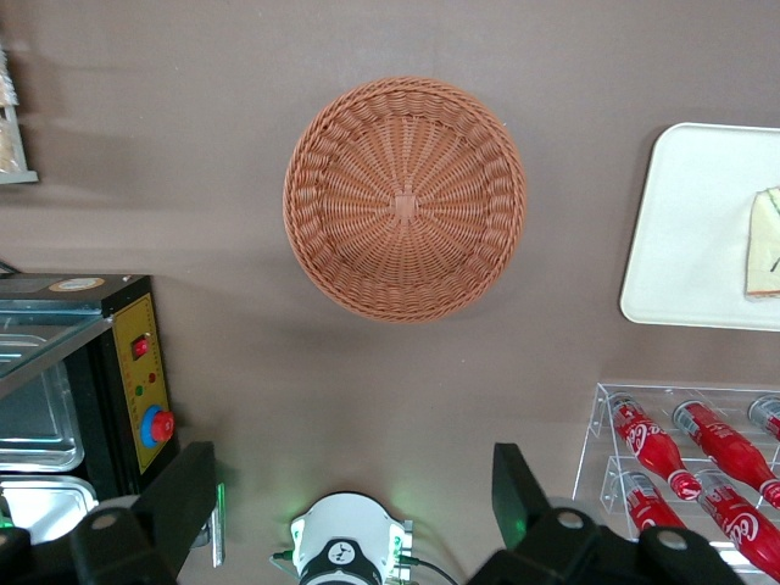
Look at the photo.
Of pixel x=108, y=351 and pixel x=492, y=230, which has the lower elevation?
Pixel x=492, y=230.
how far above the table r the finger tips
19 in.
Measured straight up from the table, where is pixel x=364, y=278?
1 in.
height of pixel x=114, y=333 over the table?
4 in.
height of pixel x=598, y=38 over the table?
0 in.
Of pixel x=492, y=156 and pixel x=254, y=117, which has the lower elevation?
Pixel x=254, y=117.
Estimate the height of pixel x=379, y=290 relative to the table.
1 in.
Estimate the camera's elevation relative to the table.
25 in.
